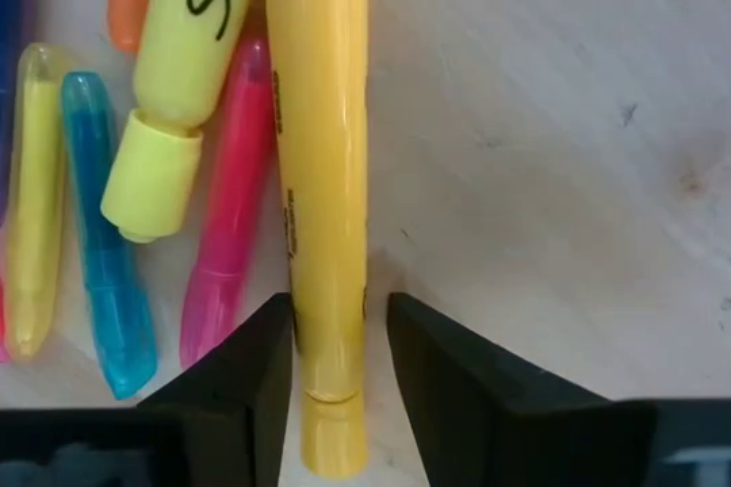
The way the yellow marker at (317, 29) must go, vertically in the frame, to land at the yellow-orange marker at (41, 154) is down.
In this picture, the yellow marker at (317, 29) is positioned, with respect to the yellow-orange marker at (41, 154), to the right.
